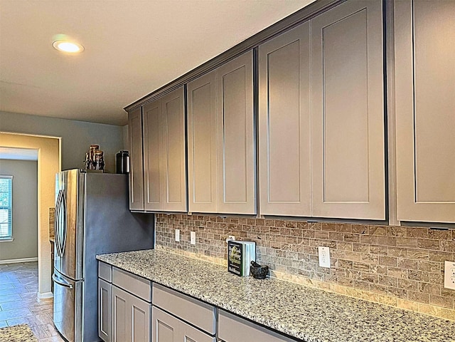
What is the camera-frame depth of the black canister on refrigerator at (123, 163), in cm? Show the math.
Opposite edges: (122, 150), (122, 173)
Real size across the view ≈ 25.6 cm
Size in the image = 173 − 150 = 23 px
Focal length ≈ 370 px
Depth = focal length × real size ÷ size in the image = 370 × 25.6 ÷ 23 = 411.8 cm
